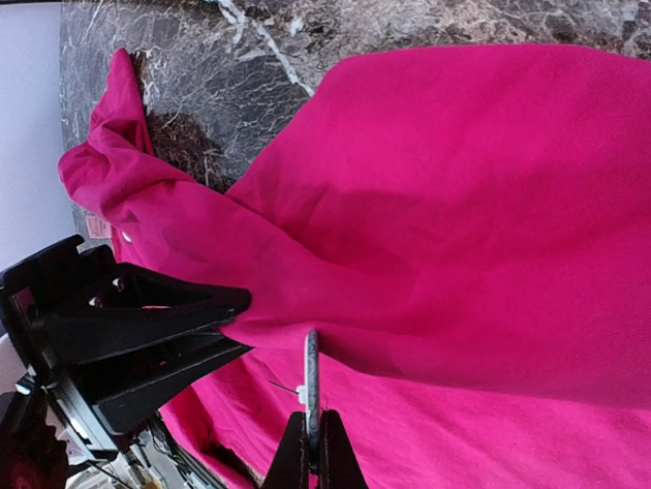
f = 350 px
What's the depth of the surface at (36,85) in this frame?
Answer:
approximately 0.434 m
Is the surface at (252,457) nearer to the camera than the surface at (553,409), or the other way round?
Answer:
the surface at (553,409)
Estimate how far from the lens the surface at (594,54) is.
Answer:
approximately 0.068 m
Guess how far the surface at (391,24) is from the lens.
Answer:
approximately 0.111 m
Say the depth of the surface at (44,175).
Answer:
approximately 0.478 m
The surface at (430,161) is how far from the camera?
Answer:
approximately 0.114 m
dist the surface at (252,457) to the surface at (553,409)?
Answer:
approximately 0.262 m
